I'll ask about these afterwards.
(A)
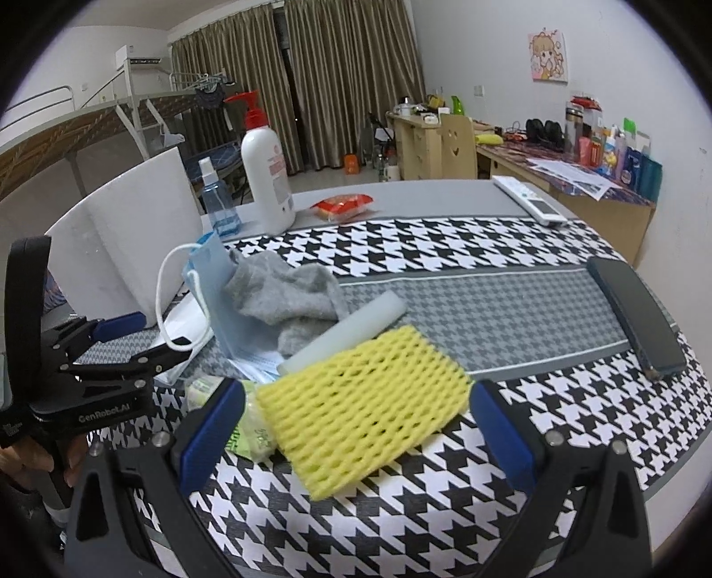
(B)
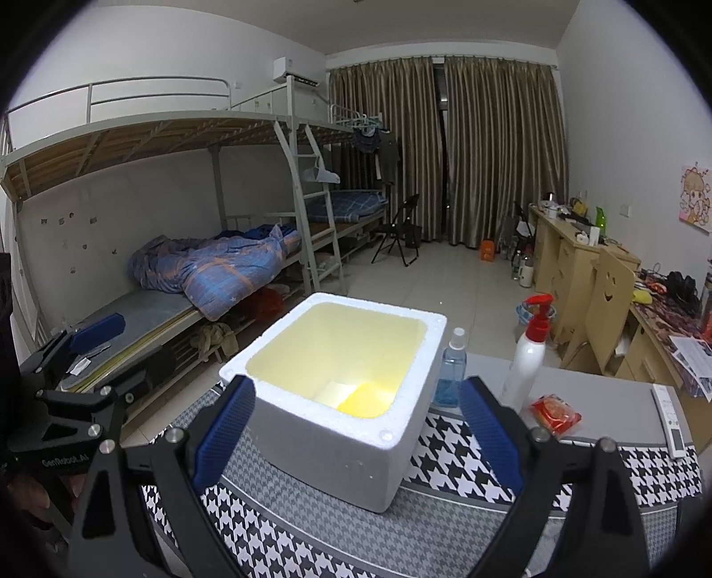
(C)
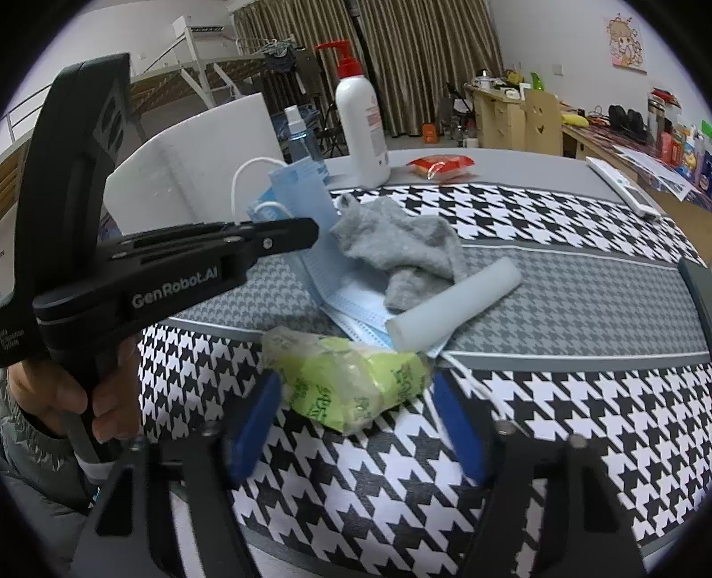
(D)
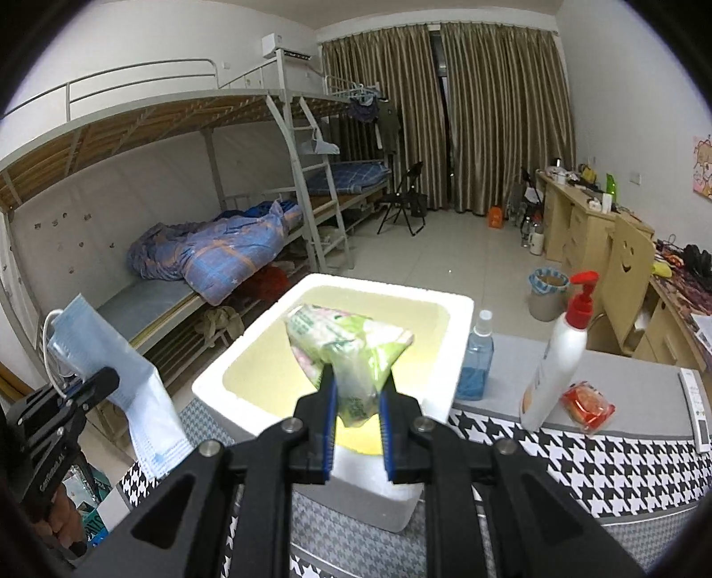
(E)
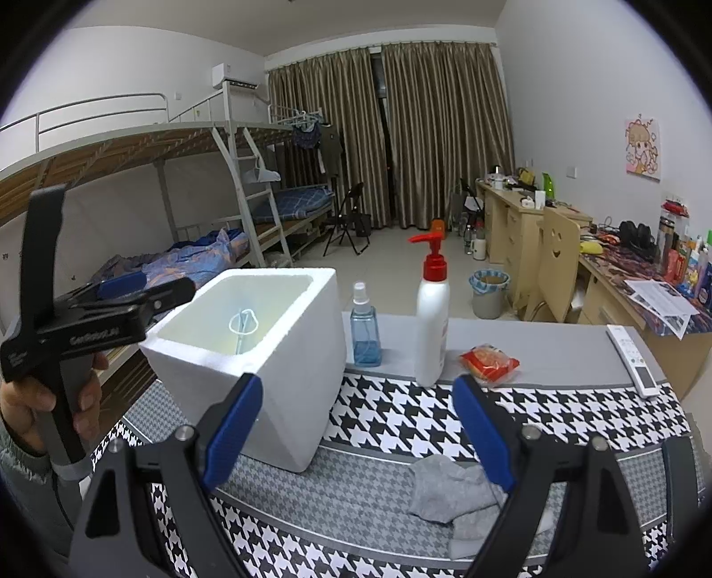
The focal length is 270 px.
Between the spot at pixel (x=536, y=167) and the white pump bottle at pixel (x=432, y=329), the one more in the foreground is the white pump bottle at pixel (x=432, y=329).
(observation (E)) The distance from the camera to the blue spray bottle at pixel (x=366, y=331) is 37.3 centimeters.
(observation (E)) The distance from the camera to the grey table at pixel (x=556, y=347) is 36.2 centimeters.
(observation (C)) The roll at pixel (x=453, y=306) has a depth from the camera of 14.8 centimeters.
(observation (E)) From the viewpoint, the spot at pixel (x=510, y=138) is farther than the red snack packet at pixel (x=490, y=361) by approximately 227.9 centimeters.
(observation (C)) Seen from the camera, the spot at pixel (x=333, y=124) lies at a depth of 270.8 centimeters.
